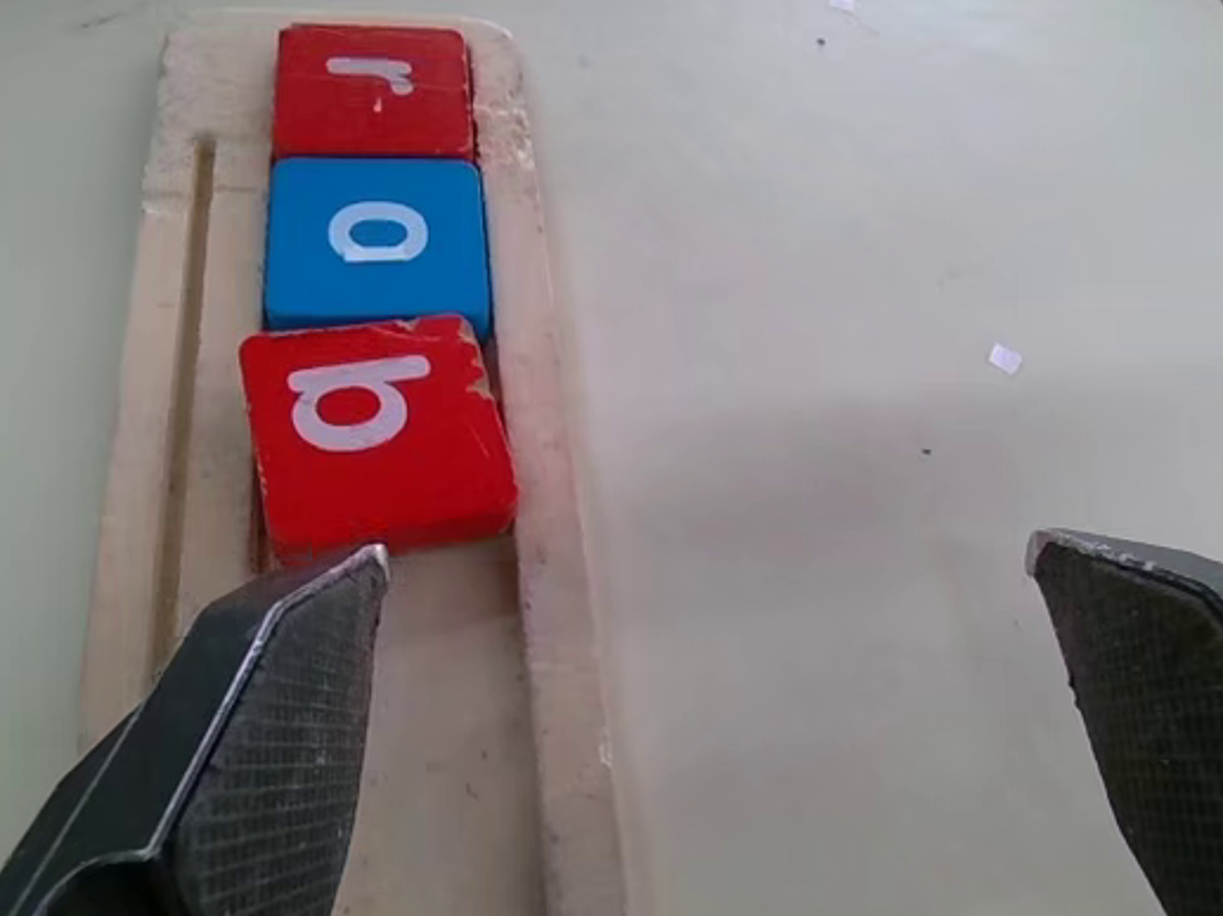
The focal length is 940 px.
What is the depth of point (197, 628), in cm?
7.3
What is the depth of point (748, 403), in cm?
14.1
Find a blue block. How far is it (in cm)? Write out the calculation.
Position in the image: (374, 240)
Edges: (267, 241), (487, 251)
Size in pixels = sqrt((487 - 267)^2 + (251 - 241)^2) = 220 px
Real size: about 3.2 cm
Distance = focal length * real size / size in pixels = 940 * 3.2 / 220 = 13.7 cm
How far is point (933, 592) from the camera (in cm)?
12.9
